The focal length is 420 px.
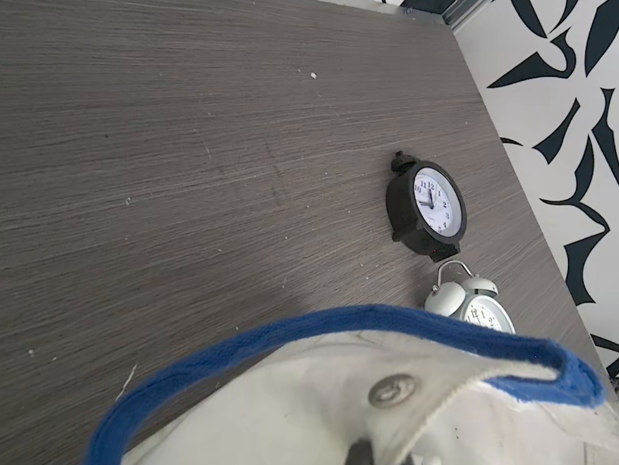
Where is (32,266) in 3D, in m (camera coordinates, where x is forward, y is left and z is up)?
(0.299, 0.174, -0.021)

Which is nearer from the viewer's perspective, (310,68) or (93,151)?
(93,151)

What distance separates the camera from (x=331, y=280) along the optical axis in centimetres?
41.8

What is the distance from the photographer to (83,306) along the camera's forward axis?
1.000ft

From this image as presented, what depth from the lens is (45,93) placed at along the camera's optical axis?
1.122 ft

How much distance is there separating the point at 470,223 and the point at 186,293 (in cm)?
41.5

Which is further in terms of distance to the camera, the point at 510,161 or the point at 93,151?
the point at 510,161

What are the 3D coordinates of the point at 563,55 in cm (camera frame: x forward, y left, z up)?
(67.4, -44.5, 28.9)

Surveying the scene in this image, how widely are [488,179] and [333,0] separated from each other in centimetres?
35.1

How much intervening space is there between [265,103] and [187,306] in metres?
0.217

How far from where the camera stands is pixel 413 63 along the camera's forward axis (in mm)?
645

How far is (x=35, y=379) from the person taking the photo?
279 millimetres

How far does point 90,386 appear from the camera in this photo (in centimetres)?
29.1

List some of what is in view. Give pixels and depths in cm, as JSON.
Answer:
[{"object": "bell clock", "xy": [470, 303], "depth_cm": 45.1}, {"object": "black clock", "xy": [424, 211], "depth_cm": 46.8}, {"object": "metal snap", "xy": [390, 392], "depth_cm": 10.7}]

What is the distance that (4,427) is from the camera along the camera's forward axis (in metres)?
0.266

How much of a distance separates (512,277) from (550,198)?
240mm

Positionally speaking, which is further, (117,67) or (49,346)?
(117,67)

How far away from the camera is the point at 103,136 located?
35.2 centimetres
